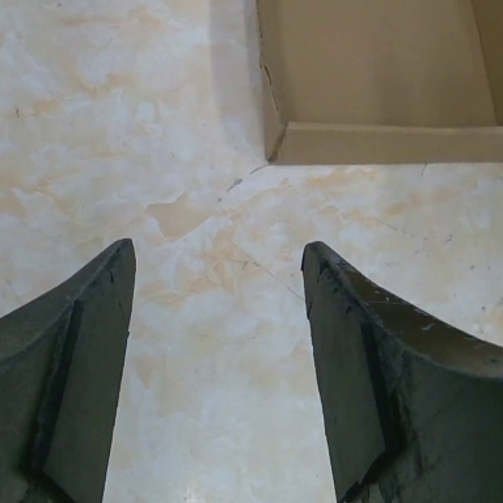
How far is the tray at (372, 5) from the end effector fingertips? 0.328 meters
